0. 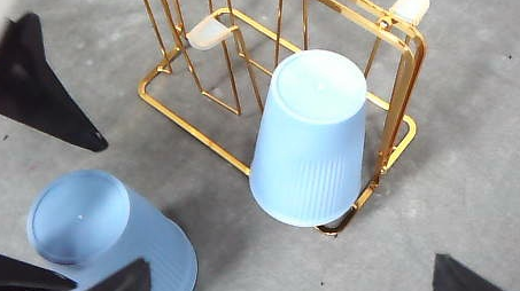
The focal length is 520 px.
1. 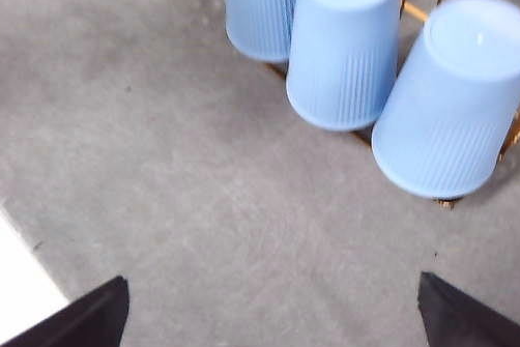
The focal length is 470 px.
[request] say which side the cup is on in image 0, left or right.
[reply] left
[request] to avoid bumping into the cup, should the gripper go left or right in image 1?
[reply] left
